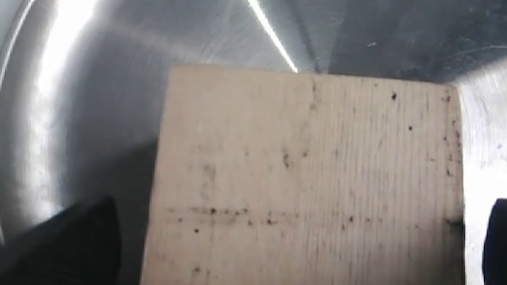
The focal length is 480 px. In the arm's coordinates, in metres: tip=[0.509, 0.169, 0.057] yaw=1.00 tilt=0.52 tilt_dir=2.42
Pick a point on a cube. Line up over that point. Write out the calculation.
Cube: at (307, 230)
Where the gripper would land: (302, 256)
Error right in the image ≈ 0.001 m
Error up in the image ≈ 0.006 m
Image right, in the arm's axes = (cos(yaw), sin(yaw)) = (cos(1.00), sin(1.00)) = (0.540, 0.841)
Image up, in the arm's axes = (-sin(yaw), cos(yaw)) = (-0.841, 0.540)
Move = error right × image right + error up × image up = 0.001 × (0.540, 0.841) + 0.006 × (-0.841, 0.540) = (-0.005, 0.004) m
New position = tip + move = (0.509, 0.169) + (-0.005, 0.004) = (0.504, 0.173) m
Distance to move = √((-0.005)² + 0.004²) = 0.006 m
Lined up already (within 0.02 m)? 0.006 < 0.02, so yes
